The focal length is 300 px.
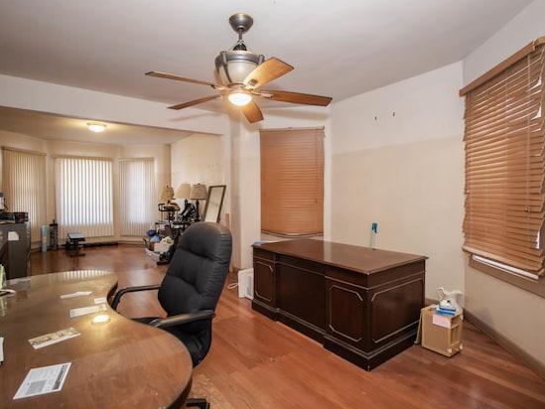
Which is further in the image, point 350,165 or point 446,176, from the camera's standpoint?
point 350,165

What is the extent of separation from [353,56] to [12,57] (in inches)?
138

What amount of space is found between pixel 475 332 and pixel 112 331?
10.5 ft

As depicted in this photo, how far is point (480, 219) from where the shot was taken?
2.87 metres

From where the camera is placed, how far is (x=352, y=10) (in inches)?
90.5

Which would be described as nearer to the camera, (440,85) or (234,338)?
(234,338)

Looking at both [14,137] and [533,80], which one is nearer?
[533,80]

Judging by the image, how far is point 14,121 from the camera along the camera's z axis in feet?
18.0

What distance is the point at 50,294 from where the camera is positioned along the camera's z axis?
167 cm

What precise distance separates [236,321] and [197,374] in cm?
99

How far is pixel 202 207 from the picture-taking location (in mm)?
6280

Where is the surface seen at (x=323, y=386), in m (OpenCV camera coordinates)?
(0.35, 1.27, 2.10)

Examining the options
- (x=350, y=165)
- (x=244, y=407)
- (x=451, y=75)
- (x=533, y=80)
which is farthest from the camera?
(x=350, y=165)

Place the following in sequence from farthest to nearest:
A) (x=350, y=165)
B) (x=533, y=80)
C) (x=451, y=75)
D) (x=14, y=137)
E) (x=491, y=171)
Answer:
1. (x=14, y=137)
2. (x=350, y=165)
3. (x=451, y=75)
4. (x=491, y=171)
5. (x=533, y=80)

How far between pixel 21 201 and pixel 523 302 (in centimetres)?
882

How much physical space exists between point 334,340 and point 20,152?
773 cm

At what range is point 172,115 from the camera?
15.1 feet

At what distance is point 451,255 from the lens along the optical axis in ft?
10.9

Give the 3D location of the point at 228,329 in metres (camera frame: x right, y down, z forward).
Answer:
(-0.44, 1.25, 3.00)

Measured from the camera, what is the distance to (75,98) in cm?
387

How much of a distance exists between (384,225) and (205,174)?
12.2 ft

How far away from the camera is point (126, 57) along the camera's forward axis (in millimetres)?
3036

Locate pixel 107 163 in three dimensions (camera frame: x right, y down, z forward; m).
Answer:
(-4.47, -1.12, 8.03)
